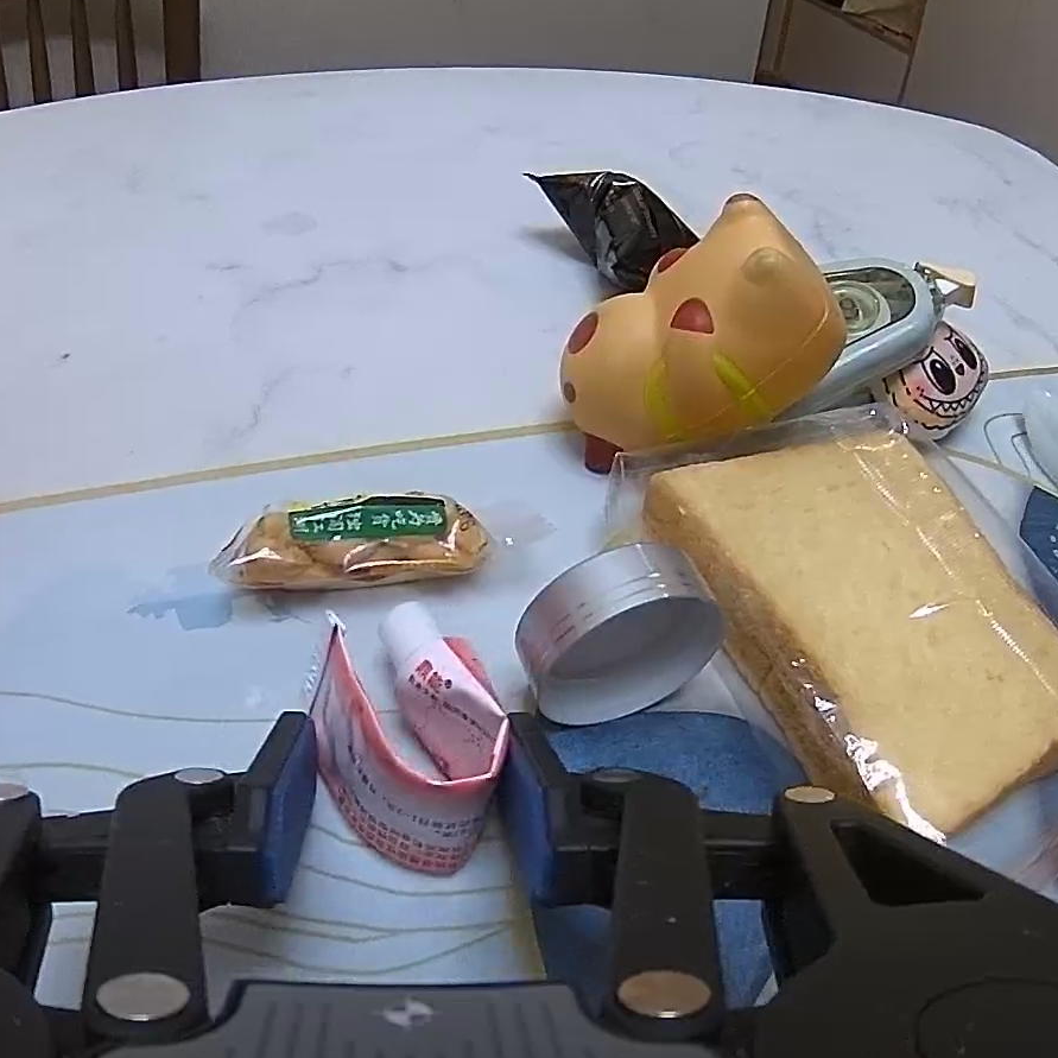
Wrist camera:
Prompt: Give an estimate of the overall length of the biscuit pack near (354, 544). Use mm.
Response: 59 mm

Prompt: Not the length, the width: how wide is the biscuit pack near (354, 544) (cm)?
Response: 2 cm

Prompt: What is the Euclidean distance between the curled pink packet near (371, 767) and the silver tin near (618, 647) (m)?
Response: 0.05 m

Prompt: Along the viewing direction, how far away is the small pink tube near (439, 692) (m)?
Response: 0.15 m

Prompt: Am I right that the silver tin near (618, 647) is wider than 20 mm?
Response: Yes

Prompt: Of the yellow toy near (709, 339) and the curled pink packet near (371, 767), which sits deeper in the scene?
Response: The yellow toy

